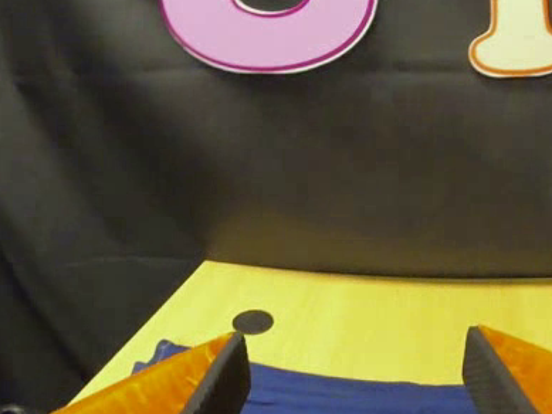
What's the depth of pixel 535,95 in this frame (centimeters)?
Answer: 28.0 centimeters
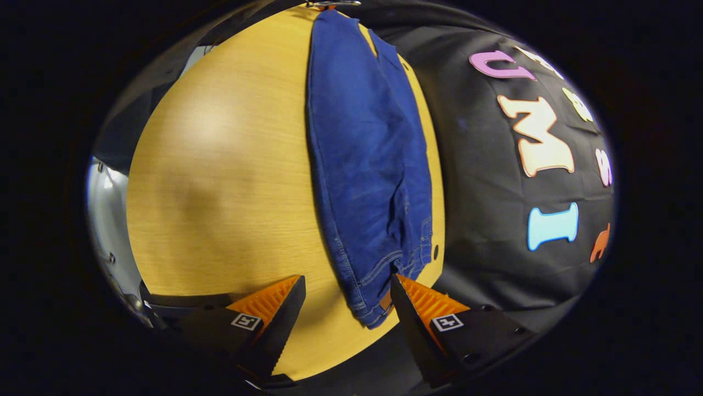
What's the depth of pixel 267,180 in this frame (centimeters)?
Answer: 12.5 centimeters
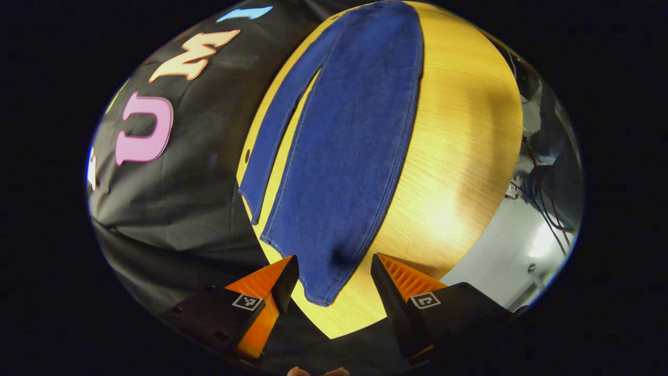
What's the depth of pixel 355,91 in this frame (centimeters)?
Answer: 17.1 centimeters
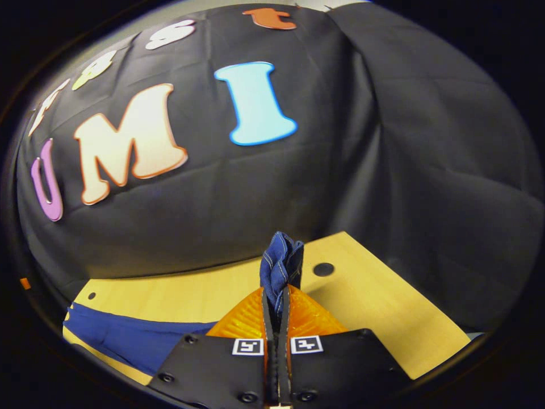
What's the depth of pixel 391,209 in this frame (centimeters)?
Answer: 62.2 centimeters
